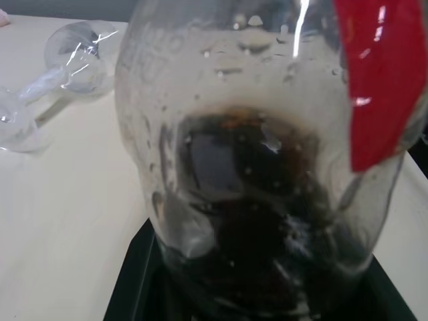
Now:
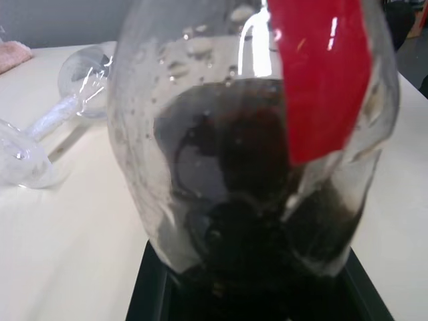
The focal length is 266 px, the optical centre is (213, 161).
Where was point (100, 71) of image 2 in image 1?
[88, 47]
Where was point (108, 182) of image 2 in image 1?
[89, 152]
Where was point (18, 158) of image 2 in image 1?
[3, 120]
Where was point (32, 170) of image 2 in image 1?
[16, 133]
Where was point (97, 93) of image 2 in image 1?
[83, 69]
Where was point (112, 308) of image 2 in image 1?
[90, 256]
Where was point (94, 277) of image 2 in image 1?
[75, 230]
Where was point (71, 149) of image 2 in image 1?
[54, 119]
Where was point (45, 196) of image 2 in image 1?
[28, 160]
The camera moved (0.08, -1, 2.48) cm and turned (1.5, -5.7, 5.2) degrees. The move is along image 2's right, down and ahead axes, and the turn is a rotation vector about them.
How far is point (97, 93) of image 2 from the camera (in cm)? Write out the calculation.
In image 1: (83, 69)
Lens distortion: small
With the camera's turn undone = (83, 69) rotated by (-1.5, 5.7, -5.2) degrees = (108, 91)
Parallax in x = 108 - 97 = 11 px
Pixels from centre = 108 - 213 = -105 px
Depth = (focal length * move right - pixels from centre * move ahead) / parallax = (266 * 0.08 - (-105) * 2.48) / 11 = (21.28 - (-260.4)) / 11 = 281.68 / 11 = 25.6 cm
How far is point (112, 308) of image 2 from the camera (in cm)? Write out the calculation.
In image 1: (90, 256)
Lens distortion: small
With the camera's turn undone = (90, 256) rotated by (-1.5, 5.7, -5.2) degrees = (129, 269)
Parallax in y = 269 - 308 = -39 px
Pixels from centre = 269 - 161 = 108 px
Depth = (focal length * move down - pixels from centre * move ahead) / parallax = (266 * (-1) - 108 * 2.48) / (-39) = (-266 - 267.84) / (-39) = -533.84 / (-39) = 13.7 cm
